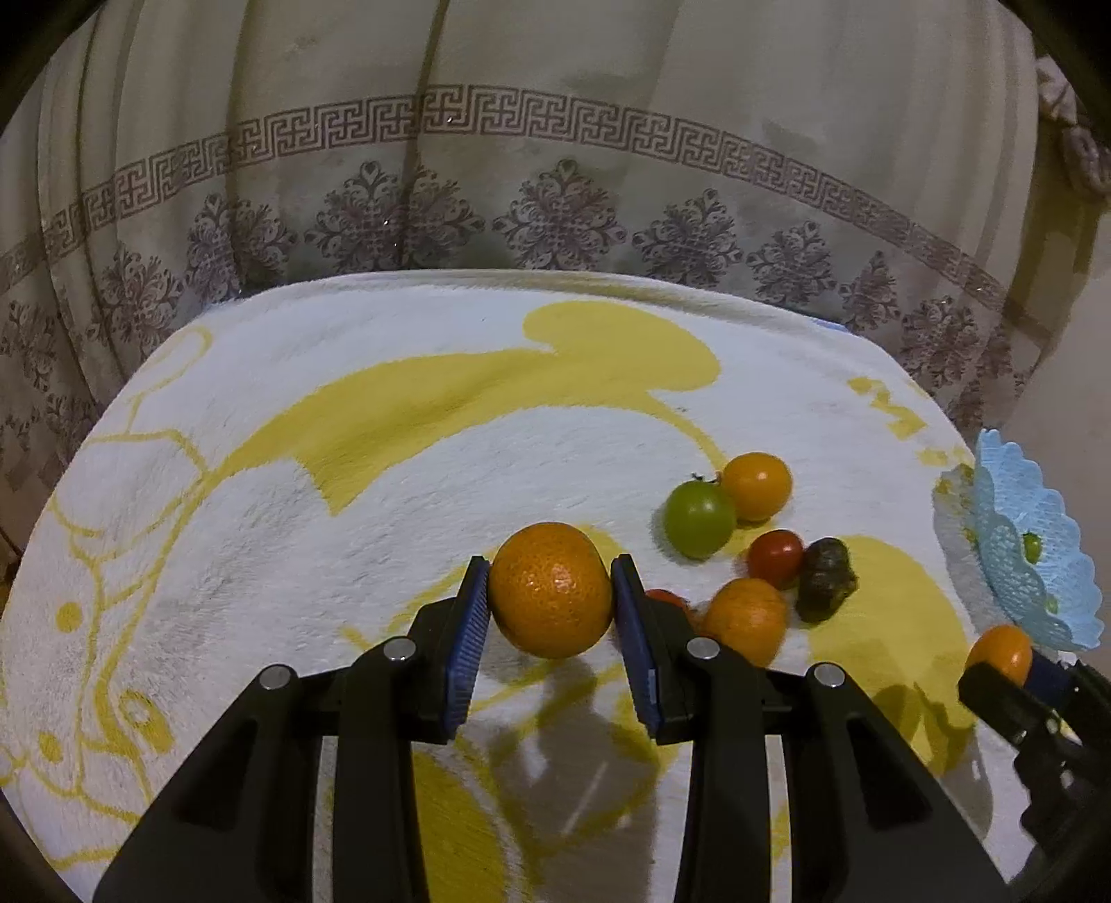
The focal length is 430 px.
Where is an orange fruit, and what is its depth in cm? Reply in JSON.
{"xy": [549, 581], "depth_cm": 10.3}
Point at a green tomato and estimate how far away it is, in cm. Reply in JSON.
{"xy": [700, 515], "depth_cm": 17.6}
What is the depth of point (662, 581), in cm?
17.9
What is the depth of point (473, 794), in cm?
10.7
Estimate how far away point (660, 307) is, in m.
0.376
